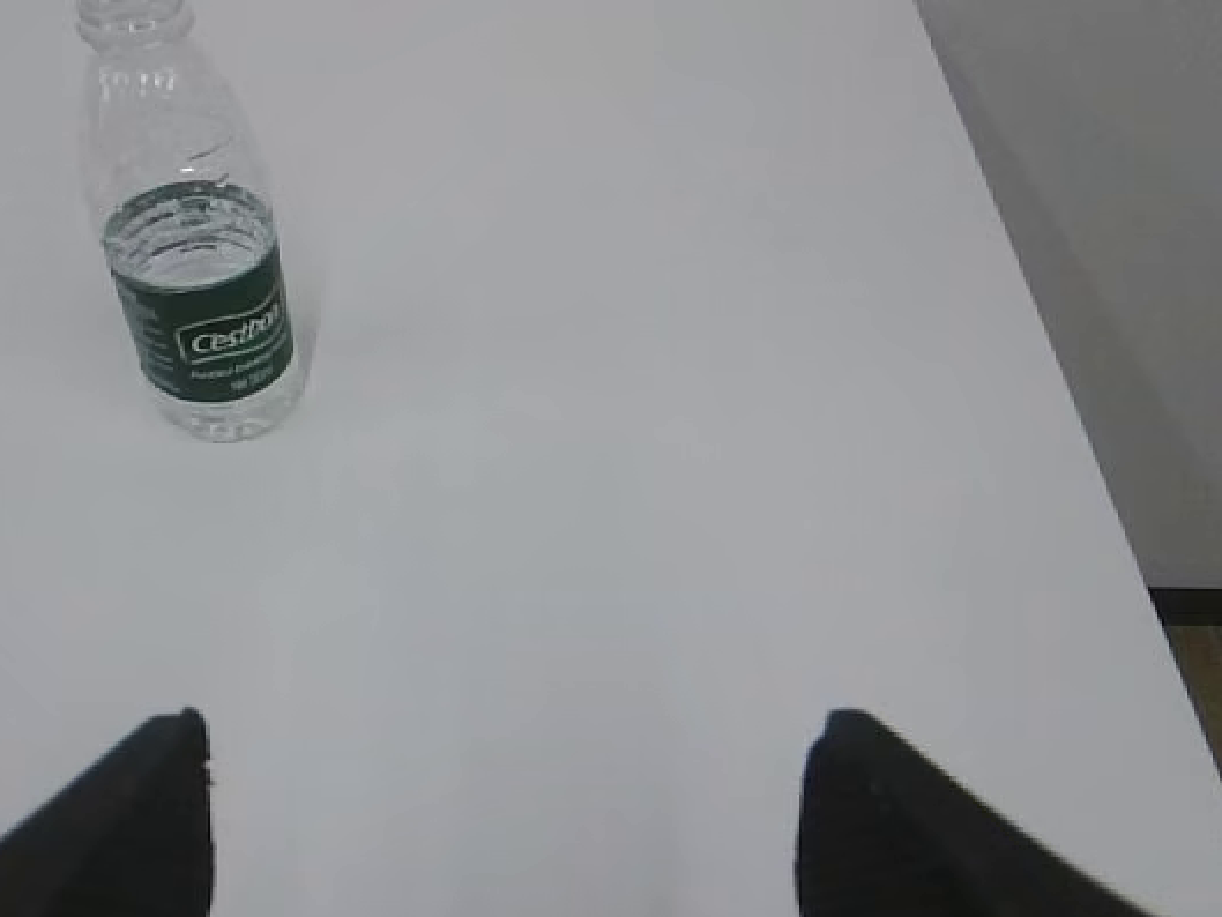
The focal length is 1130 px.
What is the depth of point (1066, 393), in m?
0.459
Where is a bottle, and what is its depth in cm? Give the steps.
Location: (195, 234)
Opposite edges: (99, 235), (269, 192)
Size in pixels = √((269 − 99)² + (235 − 192)²) = 175 px
Real size ≈ 5.7 cm
Distance = focal length × real size / size in pixels = 1130 × 5.7 / 175 = 36.8 cm
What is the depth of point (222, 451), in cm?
43.6
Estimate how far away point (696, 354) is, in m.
0.472
